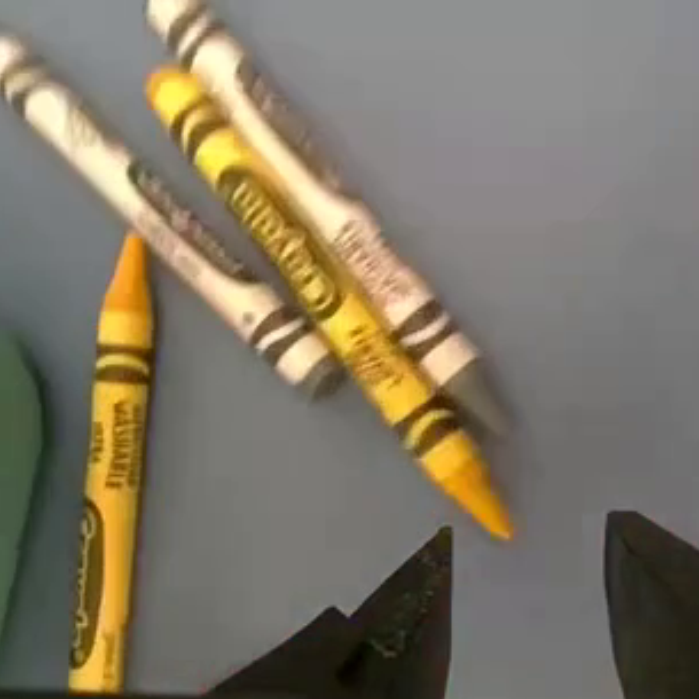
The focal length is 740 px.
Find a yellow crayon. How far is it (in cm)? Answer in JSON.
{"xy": [406, 399], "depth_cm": 11.5}
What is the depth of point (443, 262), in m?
0.121
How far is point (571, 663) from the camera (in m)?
0.121
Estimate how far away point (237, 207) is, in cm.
11.8
